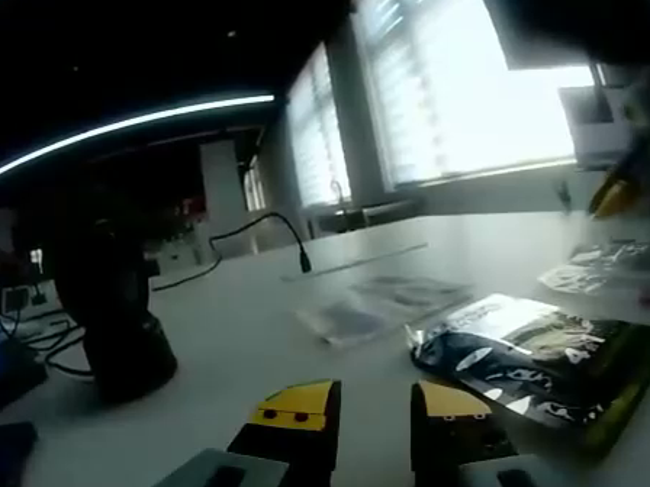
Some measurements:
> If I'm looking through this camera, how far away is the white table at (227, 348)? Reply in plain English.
0.28 m, roughly.
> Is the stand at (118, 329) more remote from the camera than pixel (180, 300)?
nope
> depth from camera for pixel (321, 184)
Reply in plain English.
Roughly 3.72 m from the viewpoint.
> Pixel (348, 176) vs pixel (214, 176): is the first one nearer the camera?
yep
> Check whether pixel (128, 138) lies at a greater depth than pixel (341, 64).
yep
